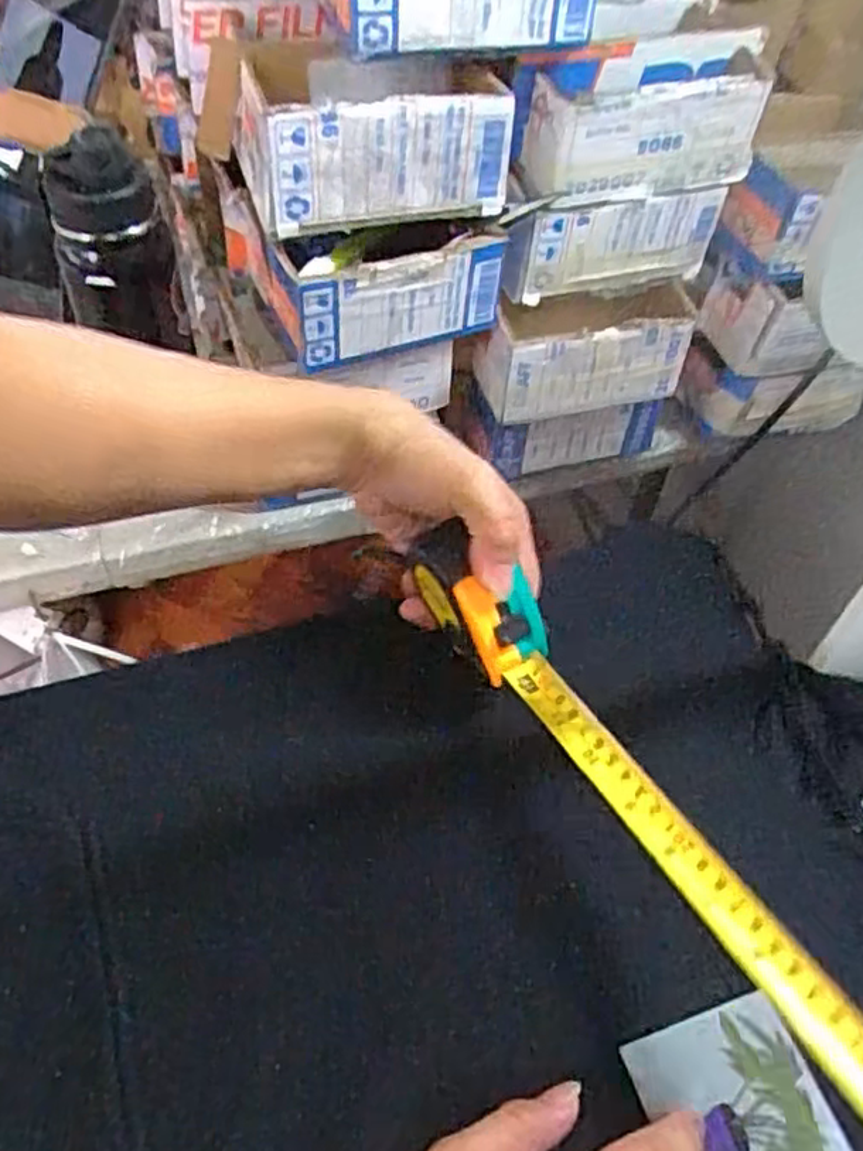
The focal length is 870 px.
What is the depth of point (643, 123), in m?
0.560
